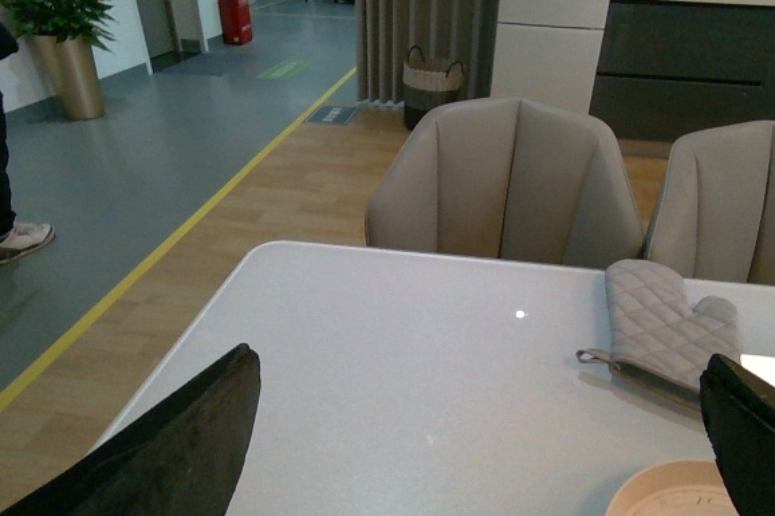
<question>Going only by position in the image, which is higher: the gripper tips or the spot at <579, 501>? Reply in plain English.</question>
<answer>In the image, the gripper tips appear higher than the spot at <579, 501>.</answer>
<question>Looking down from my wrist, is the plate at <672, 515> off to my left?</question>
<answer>no</answer>
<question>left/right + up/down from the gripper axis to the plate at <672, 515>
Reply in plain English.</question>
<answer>To line the gripper up with the plate at <672, 515> in its own frame, it should move 19.7 cm right and 34.6 cm down.</answer>
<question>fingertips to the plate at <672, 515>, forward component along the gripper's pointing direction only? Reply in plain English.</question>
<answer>For the fingertips to be even with the plate at <672, 515>, the arm must advance 20.0 cm.</answer>
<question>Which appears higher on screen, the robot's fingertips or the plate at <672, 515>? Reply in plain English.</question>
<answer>The robot's fingertips are higher in the image.</answer>
